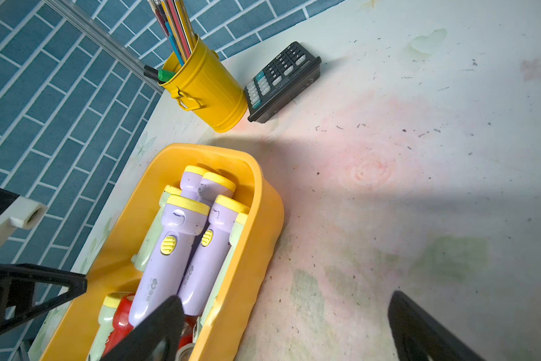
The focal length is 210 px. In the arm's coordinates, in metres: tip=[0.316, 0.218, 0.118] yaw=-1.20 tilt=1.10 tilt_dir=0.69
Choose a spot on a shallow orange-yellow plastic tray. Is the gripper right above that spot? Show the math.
Shallow orange-yellow plastic tray: pixel (113, 275)
Where the gripper would land: (349, 311)
Error right in the image ≈ -0.290 m
Error up in the image ≈ 0.038 m
Image right, in the arm's axes = (cos(yaw), sin(yaw)) = (cos(-1.20), sin(-1.20)) = (0.362, -0.932)
Image up, in the arm's axes = (-sin(yaw), cos(yaw)) = (0.932, 0.362)
Move = error right * image right + error up * image up = -0.290 * (0.362, -0.932) + 0.038 * (0.932, 0.362) = (-0.070, 0.284) m
Goal = tip + move = (0.316, 0.218) + (-0.070, 0.284) = (0.246, 0.502) m
Distance to move = sqrt((-0.070)^2 + 0.284^2) = 0.292 m
Lined up (within 0.02 m)? 0.292 >= 0.02, so no
